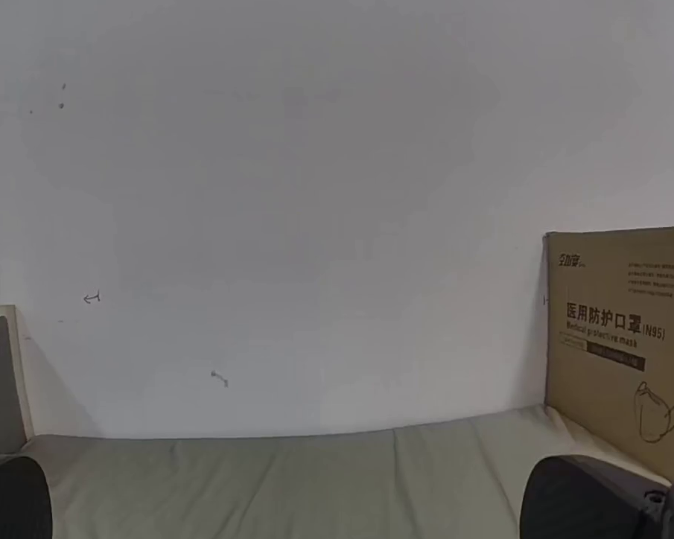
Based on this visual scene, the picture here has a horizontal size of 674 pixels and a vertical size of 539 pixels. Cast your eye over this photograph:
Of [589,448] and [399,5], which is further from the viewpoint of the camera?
[399,5]

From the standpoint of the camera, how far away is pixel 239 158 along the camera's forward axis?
1027 millimetres

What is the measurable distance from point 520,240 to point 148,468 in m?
1.120

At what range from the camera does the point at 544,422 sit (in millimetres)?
1010

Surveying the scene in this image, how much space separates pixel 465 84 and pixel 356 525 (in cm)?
110.2

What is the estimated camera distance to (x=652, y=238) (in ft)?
2.421

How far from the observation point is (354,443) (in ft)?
3.266

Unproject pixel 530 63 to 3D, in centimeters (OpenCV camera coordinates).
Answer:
(60.0, -61.1, 110.9)

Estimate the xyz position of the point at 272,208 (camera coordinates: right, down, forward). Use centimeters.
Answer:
(-15.9, -15.4, 104.1)

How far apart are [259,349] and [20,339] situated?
699 millimetres

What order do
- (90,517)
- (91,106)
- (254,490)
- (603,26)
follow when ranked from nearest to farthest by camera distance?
(90,517)
(254,490)
(91,106)
(603,26)

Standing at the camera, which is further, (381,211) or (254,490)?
(381,211)

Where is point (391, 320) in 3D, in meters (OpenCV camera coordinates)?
(0.141, 0.131, 1.087)

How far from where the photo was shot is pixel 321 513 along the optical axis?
2.252 ft

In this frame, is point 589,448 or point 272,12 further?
point 272,12

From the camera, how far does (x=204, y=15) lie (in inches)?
39.29

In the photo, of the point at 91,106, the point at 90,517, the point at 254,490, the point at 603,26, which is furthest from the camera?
the point at 603,26

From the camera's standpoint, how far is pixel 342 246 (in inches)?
41.95

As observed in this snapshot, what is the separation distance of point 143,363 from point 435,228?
844mm

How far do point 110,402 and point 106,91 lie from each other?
0.859m

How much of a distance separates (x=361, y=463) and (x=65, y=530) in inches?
24.60

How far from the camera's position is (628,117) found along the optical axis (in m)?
1.148

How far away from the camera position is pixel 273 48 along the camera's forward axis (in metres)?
1.025
